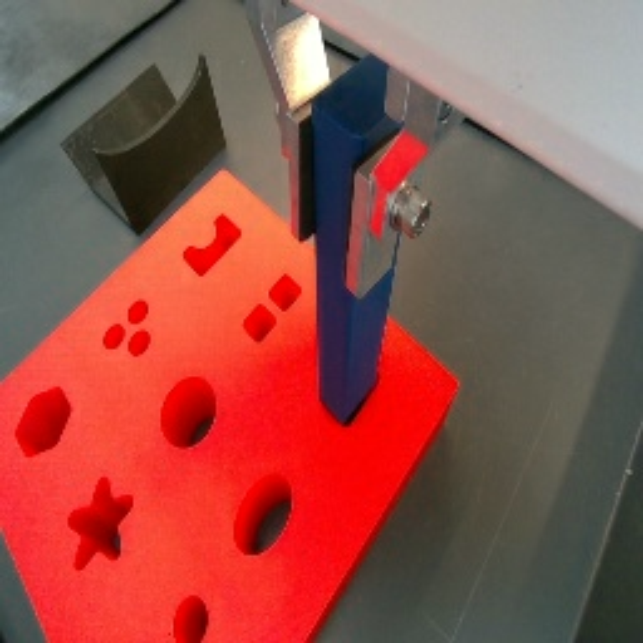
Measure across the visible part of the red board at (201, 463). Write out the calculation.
True size ≈ 23.2 cm
Endpoints: (56, 331), (341, 589)
Size in the image = sqrt((341 - 56)^2 + (589 - 331)^2) = 384 px
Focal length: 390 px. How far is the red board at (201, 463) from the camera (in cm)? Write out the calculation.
Distance = focal length * true size / size in the image = 390 * 23.2 / 384 = 23.6 cm
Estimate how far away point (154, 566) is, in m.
0.210
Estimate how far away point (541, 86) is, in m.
0.063
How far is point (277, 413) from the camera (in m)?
0.239
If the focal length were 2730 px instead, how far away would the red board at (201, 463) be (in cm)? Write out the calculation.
Distance = focal length * true size / size in the image = 2730 * 23.2 / 384 = 164.9 cm
